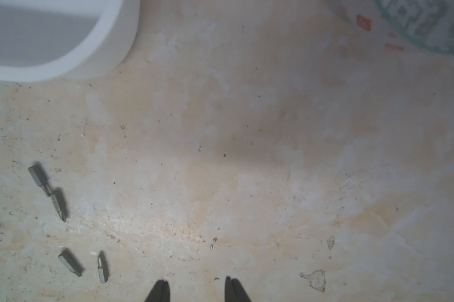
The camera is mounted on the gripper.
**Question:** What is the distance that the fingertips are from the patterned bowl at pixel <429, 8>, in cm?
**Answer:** 20.7 cm.

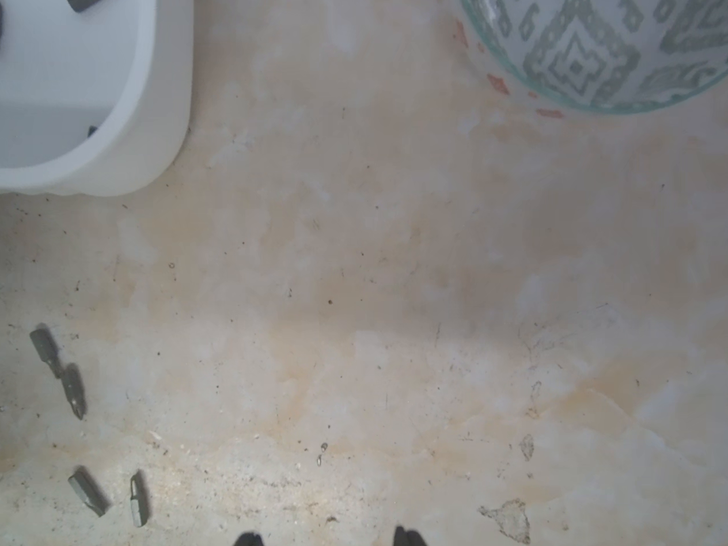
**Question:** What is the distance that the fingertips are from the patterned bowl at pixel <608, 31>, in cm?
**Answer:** 21.4 cm.

